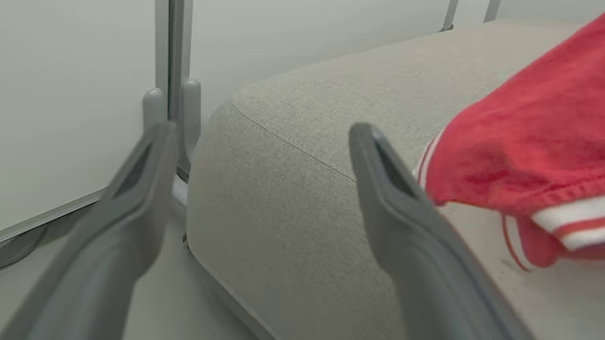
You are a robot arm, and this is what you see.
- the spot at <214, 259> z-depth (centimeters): 57.8
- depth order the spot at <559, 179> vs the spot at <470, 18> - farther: spot at <470, 18>
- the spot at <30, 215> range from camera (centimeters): 67.8
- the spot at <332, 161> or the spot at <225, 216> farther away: spot at <225, 216>
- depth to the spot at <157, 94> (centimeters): 74.6
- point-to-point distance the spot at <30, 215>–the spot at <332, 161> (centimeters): 50.7
